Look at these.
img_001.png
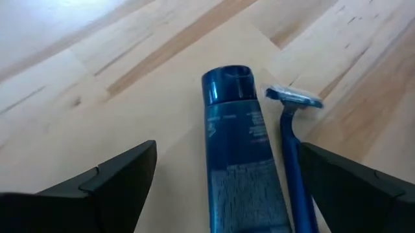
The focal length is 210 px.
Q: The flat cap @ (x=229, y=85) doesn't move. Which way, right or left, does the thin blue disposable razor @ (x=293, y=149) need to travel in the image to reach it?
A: Left.
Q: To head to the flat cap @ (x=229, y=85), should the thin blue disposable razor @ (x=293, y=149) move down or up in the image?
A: Up.
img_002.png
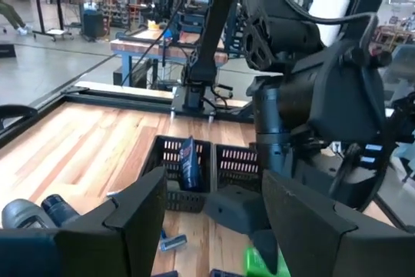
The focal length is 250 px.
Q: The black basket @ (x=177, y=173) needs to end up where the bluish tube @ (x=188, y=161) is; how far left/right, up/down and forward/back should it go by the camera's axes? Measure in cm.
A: Right: 2.1 cm, up: 2.6 cm, back: 3.5 cm.
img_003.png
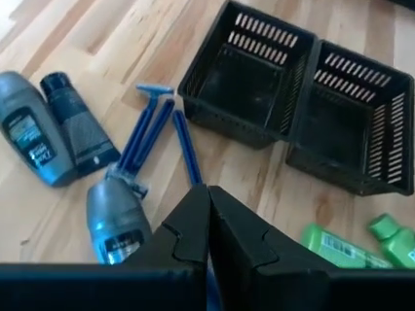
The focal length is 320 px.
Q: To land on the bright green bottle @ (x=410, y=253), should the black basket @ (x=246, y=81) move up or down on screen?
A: Down.
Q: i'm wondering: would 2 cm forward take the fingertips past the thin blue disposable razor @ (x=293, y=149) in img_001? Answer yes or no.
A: Yes.
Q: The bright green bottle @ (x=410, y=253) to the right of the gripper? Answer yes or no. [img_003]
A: Yes.
